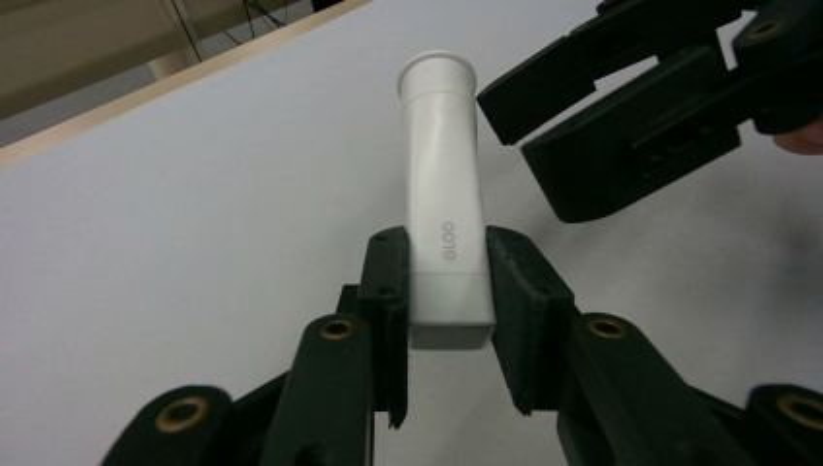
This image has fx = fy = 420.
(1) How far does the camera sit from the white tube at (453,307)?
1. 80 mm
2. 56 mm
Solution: 1
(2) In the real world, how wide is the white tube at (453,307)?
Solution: 16 mm
